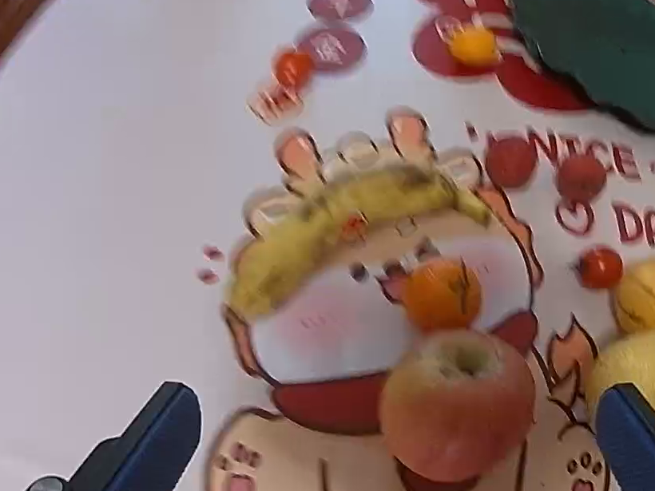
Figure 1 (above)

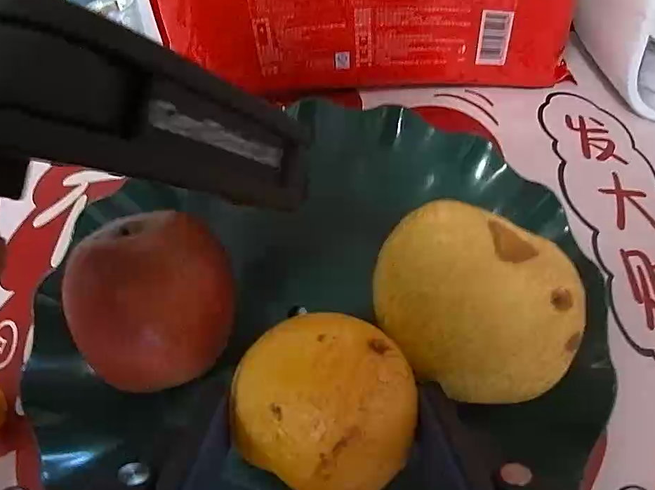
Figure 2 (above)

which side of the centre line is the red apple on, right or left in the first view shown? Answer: right
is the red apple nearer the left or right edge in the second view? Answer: left
